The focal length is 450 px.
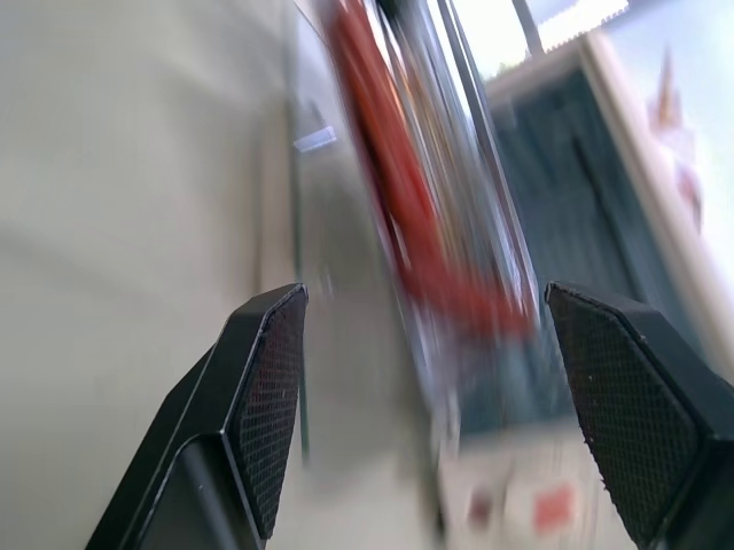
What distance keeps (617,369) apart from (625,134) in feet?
0.766

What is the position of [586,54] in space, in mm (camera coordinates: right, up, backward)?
(143, 141, -286)

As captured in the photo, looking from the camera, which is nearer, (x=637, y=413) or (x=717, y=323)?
(x=637, y=413)

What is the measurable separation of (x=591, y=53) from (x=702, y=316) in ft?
0.578

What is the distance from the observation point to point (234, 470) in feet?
0.202

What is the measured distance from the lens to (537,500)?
0.761 ft

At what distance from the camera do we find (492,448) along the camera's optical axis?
0.255 m

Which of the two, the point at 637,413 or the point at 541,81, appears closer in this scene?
the point at 637,413

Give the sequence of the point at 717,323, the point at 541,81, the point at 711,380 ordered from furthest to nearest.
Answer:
the point at 541,81 > the point at 717,323 > the point at 711,380

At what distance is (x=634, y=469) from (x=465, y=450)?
0.681 feet

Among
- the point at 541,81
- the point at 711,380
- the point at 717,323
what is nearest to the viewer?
the point at 711,380

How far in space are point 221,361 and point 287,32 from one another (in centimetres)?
39.3

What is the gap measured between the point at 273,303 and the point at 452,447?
22.0 centimetres

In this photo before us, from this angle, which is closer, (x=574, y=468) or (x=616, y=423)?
(x=616, y=423)

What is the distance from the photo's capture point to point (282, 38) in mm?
378

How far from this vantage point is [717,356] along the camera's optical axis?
206mm

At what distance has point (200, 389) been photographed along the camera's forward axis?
0.212ft

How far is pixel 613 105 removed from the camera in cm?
26.5

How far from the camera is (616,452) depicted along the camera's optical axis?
0.074 meters

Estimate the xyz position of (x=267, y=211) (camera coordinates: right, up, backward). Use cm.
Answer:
(-5.6, 3.8, -27.0)

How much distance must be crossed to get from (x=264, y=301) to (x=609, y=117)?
0.265 metres

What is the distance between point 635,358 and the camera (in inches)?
2.68

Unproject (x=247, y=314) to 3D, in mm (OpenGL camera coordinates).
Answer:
(-20, -7, -78)
